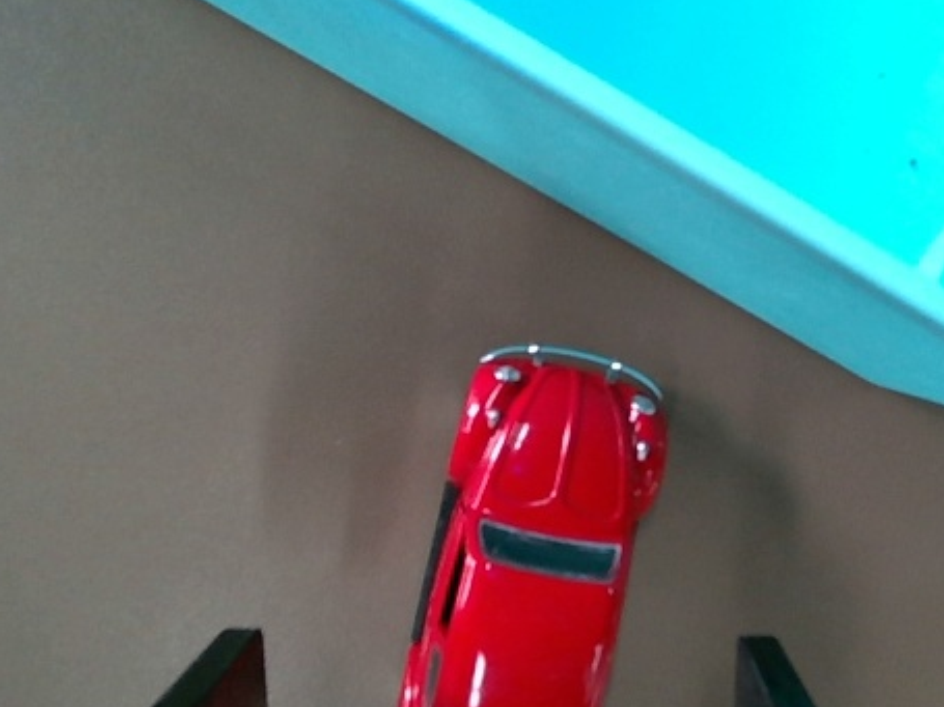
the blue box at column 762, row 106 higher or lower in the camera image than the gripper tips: higher
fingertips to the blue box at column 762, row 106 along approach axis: 0.036 metres
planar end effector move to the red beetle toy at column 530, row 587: 0.006 metres to the right, 0.025 metres up
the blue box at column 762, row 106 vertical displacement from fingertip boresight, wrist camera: 0.115 metres up
